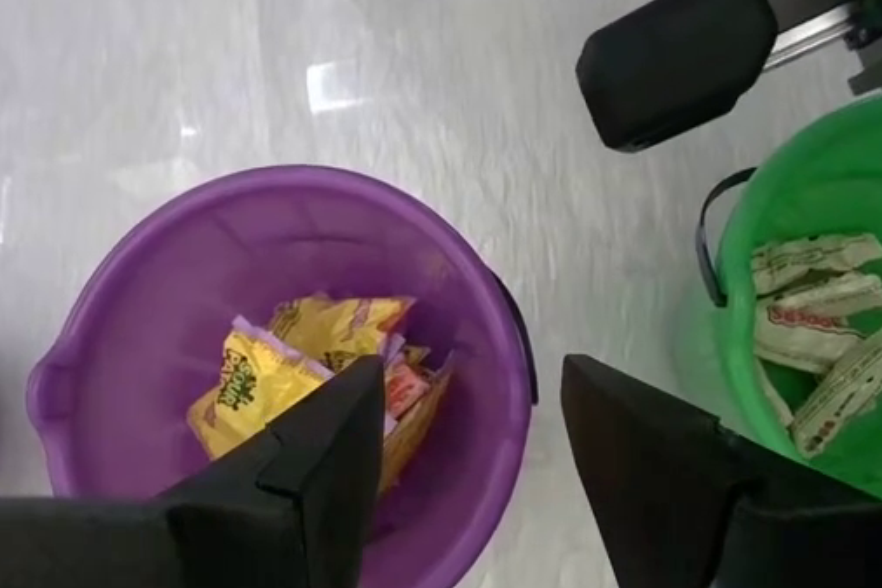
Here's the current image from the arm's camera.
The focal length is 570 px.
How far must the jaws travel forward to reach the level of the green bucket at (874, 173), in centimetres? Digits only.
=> 13.8
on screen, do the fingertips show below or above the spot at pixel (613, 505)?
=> above
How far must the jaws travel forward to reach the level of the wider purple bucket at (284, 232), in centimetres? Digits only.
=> 13.4
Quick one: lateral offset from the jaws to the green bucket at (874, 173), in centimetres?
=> 17.6 right
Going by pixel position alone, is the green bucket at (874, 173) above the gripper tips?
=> yes
